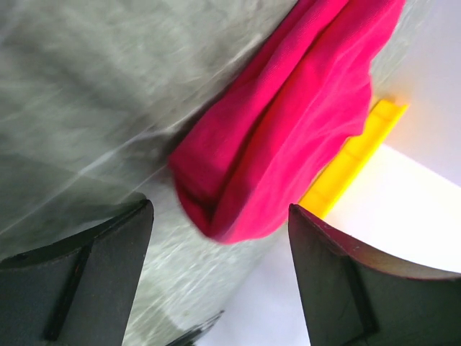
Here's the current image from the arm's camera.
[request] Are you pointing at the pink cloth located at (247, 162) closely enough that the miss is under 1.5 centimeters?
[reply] Nope.
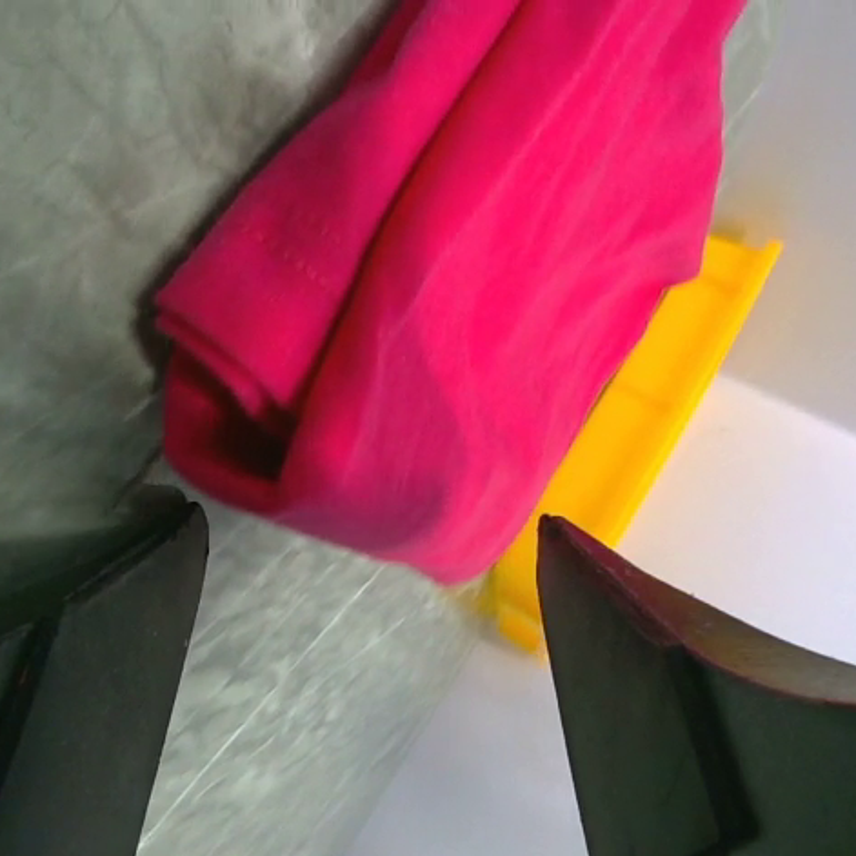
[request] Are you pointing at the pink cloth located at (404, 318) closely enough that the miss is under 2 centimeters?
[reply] Nope.
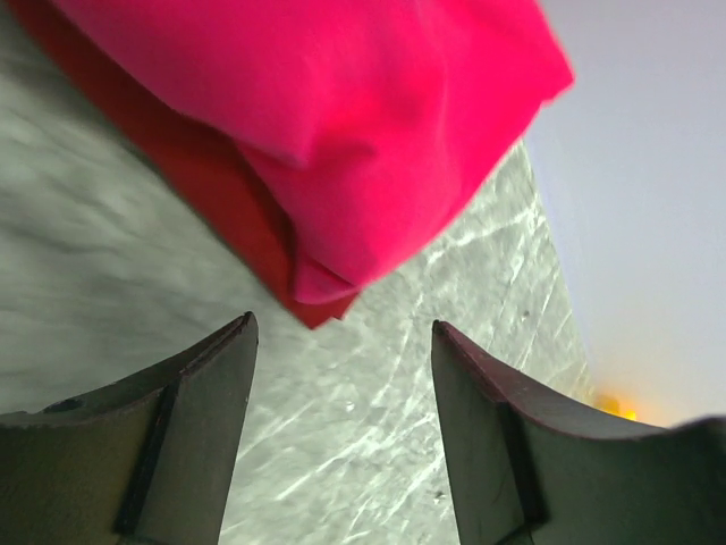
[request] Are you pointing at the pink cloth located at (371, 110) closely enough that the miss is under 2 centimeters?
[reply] Nope.
